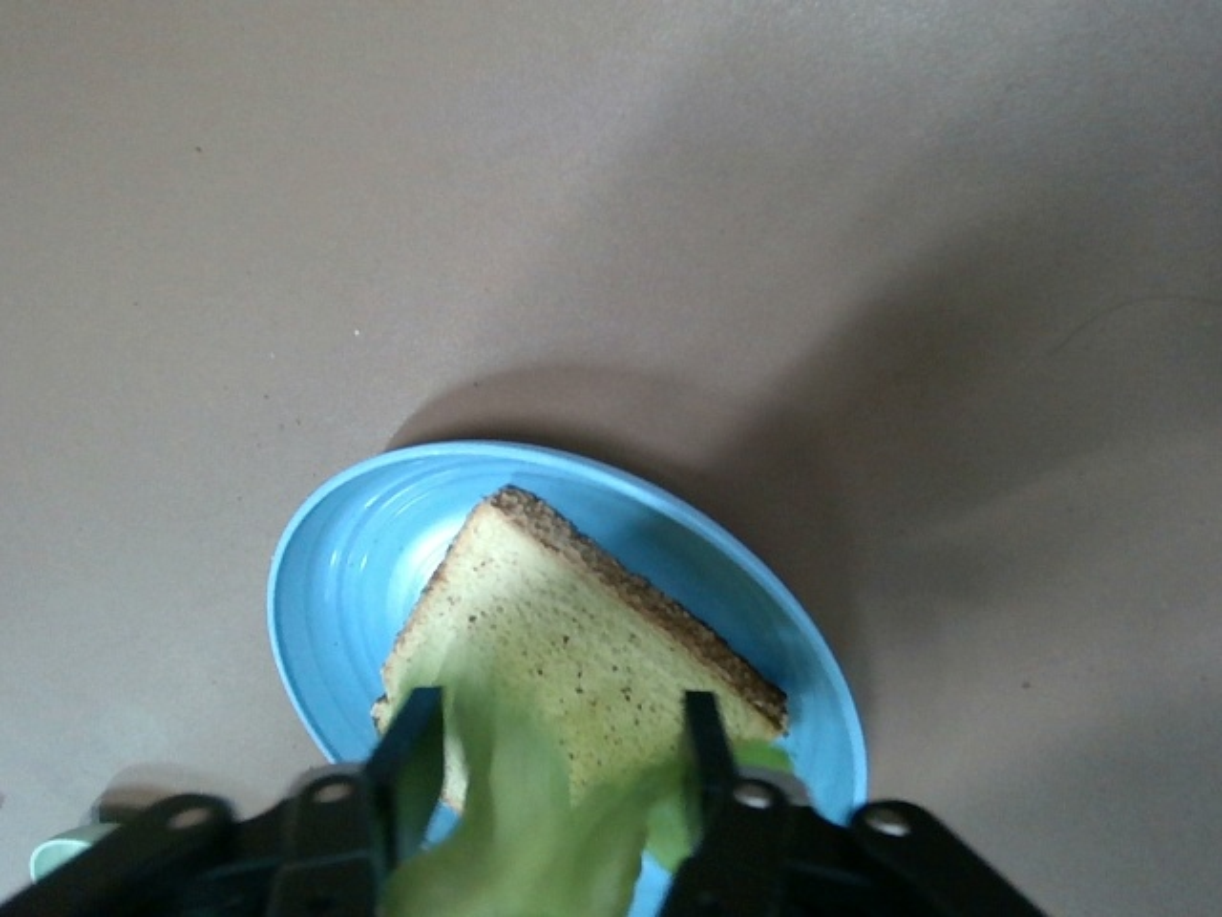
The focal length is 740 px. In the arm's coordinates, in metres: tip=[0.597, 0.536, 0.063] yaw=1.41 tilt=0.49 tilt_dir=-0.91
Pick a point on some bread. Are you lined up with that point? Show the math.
Bread: pixel (573, 640)
Spot straight below the gripper: (566, 730)
Offset right in the image ~ -0.017 m
Offset up in the image ~ -0.015 m, ignoring height (the point only appears above the landing spot because of the viewpoint)
Image right, in the arm's axes = (cos(yaw), sin(yaw)) = (cos(1.41), sin(1.41)) = (0.160, 0.987)
Image up, in the arm's axes = (-sin(yaw), cos(yaw)) = (-0.987, 0.160)
Move = offset right * image right + offset up * image up = -0.017 * (0.160, 0.987) + (-0.015) * (-0.987, 0.160) = (0.012, -0.019) m
Goal = tip + move = (0.597, 0.536) + (0.012, -0.019) = (0.609, 0.517) m
Length of the move = sqrt(0.012**2 + (-0.019)**2) = 0.022 m
Lined up (within 0.02 m)? 0.022 >= 0.02, so no
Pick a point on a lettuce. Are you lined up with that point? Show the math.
Lettuce: pixel (516, 822)
Spot straight below the gripper: (566, 730)
Offset right in the image ~ -0.004 m
Offset up in the image ~ -0.009 m
Image right, in the arm's axes = (cos(yaw), sin(yaw)) = (cos(1.41), sin(1.41)) = (0.160, 0.987)
Image up, in the arm's axes = (-sin(yaw), cos(yaw)) = (-0.987, 0.160)
Move = offset right * image right + offset up * image up = -0.004 * (0.160, 0.987) + (-0.009) * (-0.987, 0.160) = (0.008, -0.005) m
Goal = tip + move = (0.597, 0.536) + (0.008, -0.005) = (0.605, 0.531) m
Length of the move = sqrt(0.008**2 + (-0.005)**2) = 0.009 m
Lined up (within 0.02 m)? 0.009 < 0.02, so yes
